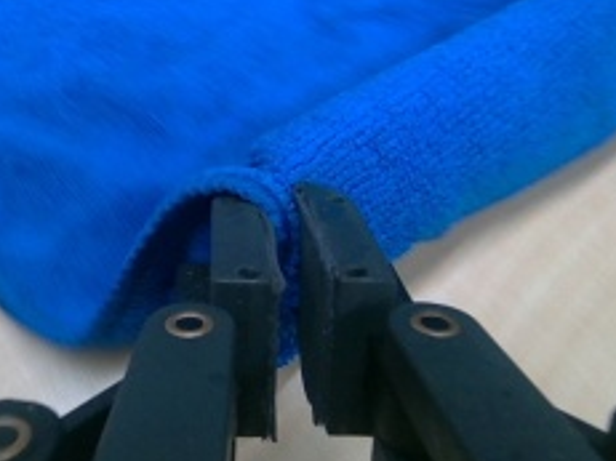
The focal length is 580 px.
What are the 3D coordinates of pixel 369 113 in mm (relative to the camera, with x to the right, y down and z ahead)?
(14, -27, 136)

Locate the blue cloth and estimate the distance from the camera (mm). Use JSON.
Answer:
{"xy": [188, 51], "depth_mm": 167}

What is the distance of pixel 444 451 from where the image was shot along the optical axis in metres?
0.06

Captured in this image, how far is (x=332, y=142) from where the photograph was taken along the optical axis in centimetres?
12.8

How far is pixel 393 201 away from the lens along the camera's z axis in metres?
0.13

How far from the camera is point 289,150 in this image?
12.5cm

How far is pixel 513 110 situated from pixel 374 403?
0.10m

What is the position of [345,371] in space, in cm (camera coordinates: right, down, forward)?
(0.5, 1.9, 8.1)

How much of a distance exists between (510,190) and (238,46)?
0.285ft

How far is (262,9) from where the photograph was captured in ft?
0.59

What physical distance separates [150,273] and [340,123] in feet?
0.18

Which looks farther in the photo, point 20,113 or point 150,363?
point 20,113

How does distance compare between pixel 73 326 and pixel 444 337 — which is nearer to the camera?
pixel 444 337

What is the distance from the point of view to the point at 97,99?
0.15 metres

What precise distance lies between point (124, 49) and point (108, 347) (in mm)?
94

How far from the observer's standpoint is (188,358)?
0.211 ft

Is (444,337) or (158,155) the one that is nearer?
(444,337)

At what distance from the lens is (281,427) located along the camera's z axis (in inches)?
4.99
